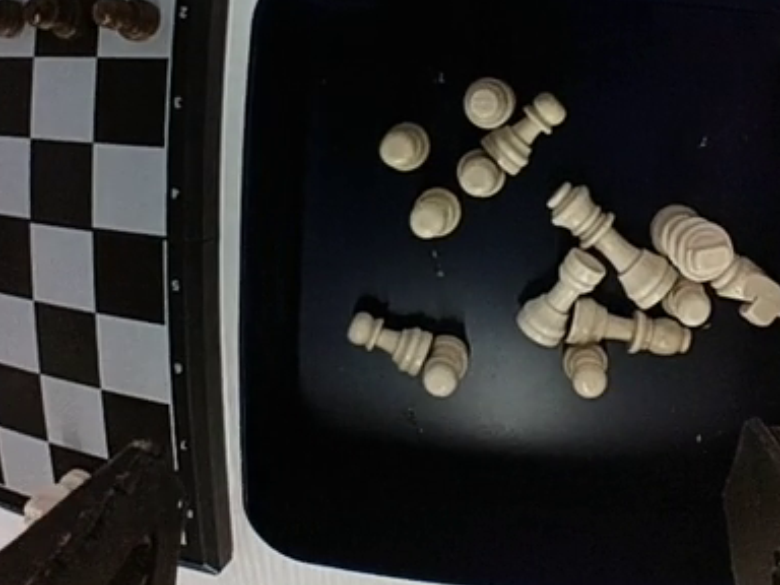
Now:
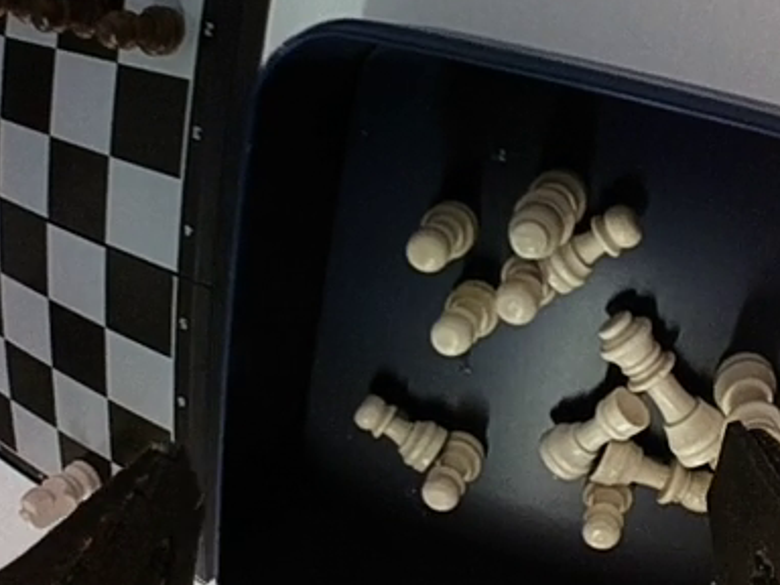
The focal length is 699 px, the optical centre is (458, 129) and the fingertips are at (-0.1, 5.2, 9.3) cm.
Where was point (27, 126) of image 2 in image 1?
[6, 135]
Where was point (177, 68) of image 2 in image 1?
[156, 49]
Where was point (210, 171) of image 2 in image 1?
[192, 133]
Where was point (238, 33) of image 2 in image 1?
[209, 12]
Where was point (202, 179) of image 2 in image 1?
[185, 142]
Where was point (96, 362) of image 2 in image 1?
[87, 354]
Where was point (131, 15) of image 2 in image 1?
out of view
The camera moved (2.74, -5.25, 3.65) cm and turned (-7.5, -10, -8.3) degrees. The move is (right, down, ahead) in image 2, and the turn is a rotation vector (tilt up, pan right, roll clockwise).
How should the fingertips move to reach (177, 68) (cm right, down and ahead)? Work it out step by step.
Match in image 1: (156, 49)
Lens distortion: large, but it mostly cancels out here
Corrected for the turn = (156, 49) rotated by (7.5, 10, 8.3) degrees = (306, -72)
Parallax in y = -72 - 68 = -140 px
Pixels from centre = -72 - 129 = -201 px
Depth = (focal length · move down - pixels from centre · move ahead) / parallax = (699 · (-5.25) - (-201) · 3.65) / (-140) = (-3669.75 - (-733.65)) / (-140) = -2936.1 / (-140) = 21.0 cm
Right of the camera ≈ -8.9 cm
Down from the camera ≈ -1.9 cm
From the fingertips = (right, down, depth) - fingertips = (-8.9, -1.9, 21.0) - (-0.1, 5.2, 9.3) = (-8.8, -7.1, 11.7) cm
Would closing now pinch that exact spot? no
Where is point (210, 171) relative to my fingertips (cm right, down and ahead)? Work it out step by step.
Match in image 1: (192, 133)
Lens distortion: small
Corrected for the turn = (192, 133) rotated by (7.5, 10, 8.3) degrees = (330, 15)
Parallax in y = 15 - 171 = -156 px
Pixels from centre = 15 - 129 = -114 px
Depth = (focal length · move down - pixels from centre · move ahead) / parallax = (699 · (-5.25) - (-114) · 3.65) / (-156) = (-3669.75 - (-416.1)) / (-156) = -3253.65 / (-156) = 20.9 cm
Right of the camera ≈ -7.7 cm
Down from the camera ≈ 1.3 cm
From the fingertips = (right, down, depth) - fingertips = (-7.7, 1.3, 20.9) - (-0.1, 5.2, 9.3) = (-7.6, -3.9, 11.6) cm
Would closing now pinch that exact spot? no
